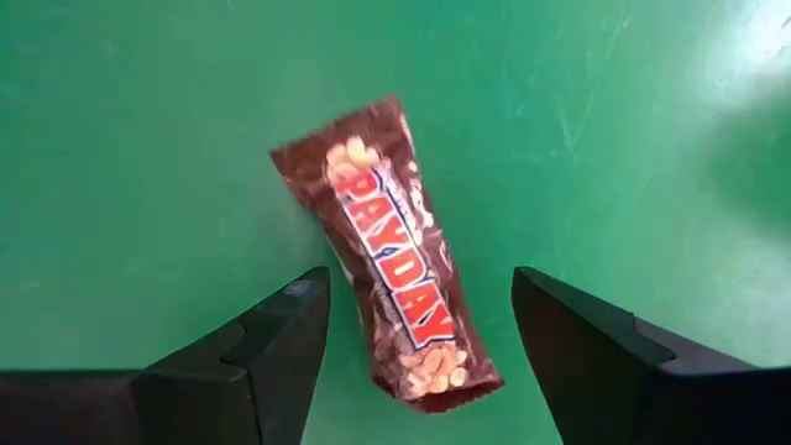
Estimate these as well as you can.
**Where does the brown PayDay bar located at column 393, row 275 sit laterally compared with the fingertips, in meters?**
0.011 m to the left

